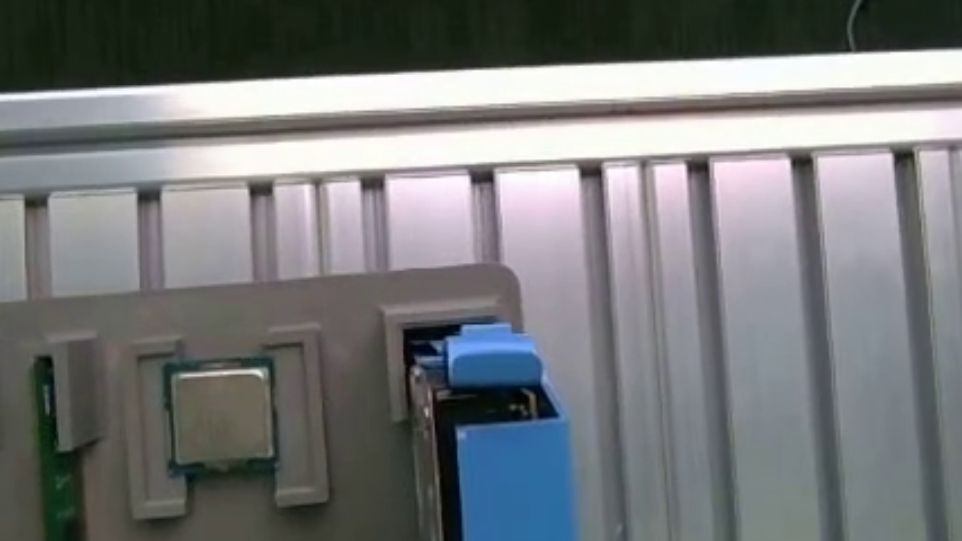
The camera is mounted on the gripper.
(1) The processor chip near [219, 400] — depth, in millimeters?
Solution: 290mm.
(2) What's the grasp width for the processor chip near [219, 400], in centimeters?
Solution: 3cm.
